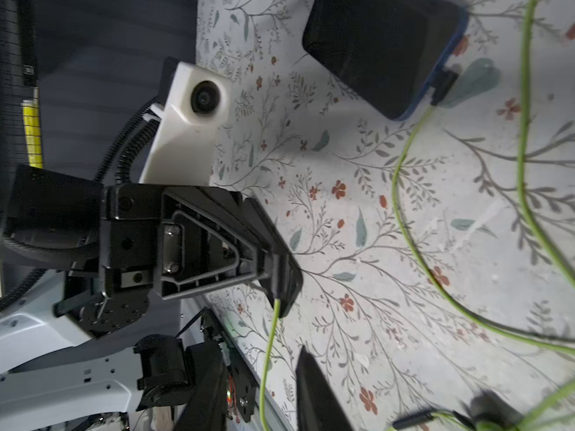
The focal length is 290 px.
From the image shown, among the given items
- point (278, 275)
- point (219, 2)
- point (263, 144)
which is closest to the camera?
point (278, 275)

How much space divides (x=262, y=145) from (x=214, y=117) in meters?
0.211

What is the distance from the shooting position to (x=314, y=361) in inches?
3.64

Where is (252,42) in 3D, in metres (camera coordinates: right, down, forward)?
(-0.051, -0.225, 0.394)

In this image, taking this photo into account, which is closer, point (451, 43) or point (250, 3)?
point (451, 43)

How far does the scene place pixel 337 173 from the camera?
27.2 centimetres

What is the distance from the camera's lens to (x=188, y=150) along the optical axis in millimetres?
178

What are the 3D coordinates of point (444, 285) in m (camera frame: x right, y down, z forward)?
(0.101, 0.042, 0.198)

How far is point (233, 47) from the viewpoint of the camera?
443 millimetres

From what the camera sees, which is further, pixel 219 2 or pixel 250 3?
pixel 219 2

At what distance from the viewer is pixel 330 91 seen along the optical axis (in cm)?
27.7

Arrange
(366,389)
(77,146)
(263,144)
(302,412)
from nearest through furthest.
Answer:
(302,412), (366,389), (263,144), (77,146)

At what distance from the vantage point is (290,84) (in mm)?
326

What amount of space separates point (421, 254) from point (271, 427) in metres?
0.317

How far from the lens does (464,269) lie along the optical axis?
18.8cm

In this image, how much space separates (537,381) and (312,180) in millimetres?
206

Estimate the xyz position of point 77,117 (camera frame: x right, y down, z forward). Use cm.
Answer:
(-42.5, -18.5, 55.0)

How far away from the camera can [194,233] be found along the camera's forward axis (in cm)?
16.4

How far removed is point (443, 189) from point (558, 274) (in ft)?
0.223

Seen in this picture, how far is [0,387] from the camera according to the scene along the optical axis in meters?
0.318

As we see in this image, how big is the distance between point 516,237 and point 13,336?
365mm

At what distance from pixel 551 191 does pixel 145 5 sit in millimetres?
716

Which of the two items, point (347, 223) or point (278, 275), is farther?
point (347, 223)
